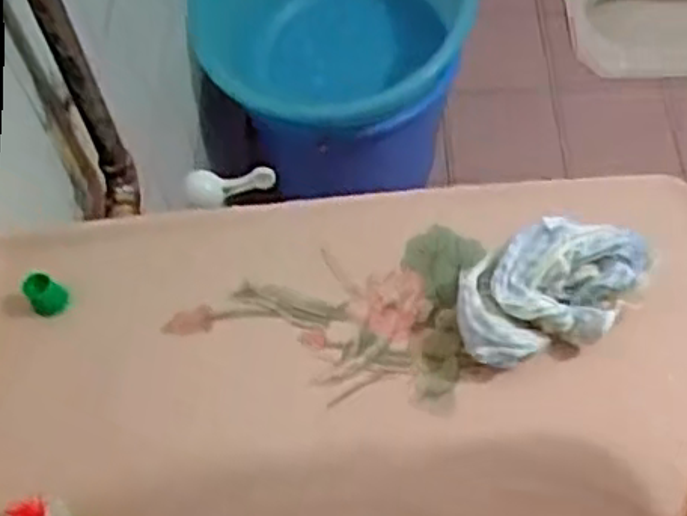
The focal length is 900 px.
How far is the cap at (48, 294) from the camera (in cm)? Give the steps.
Endpoints: (22, 294), (69, 294)
True size ≈ 2.6 cm
Size in the image = 69 − 22 = 47 px
Depth = focal length × true size ÷ size in the image = 900 × 2.6 ÷ 47 = 49.8 cm
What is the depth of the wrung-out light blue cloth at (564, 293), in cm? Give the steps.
Endpoints: (456, 314), (650, 256)
True size ≈ 10.4 cm
Size in the image = √((650 − 456)² + (314 − 256)²) = 202 px
Depth = focal length × true size ÷ size in the image = 900 × 10.4 ÷ 202 = 46.3 cm
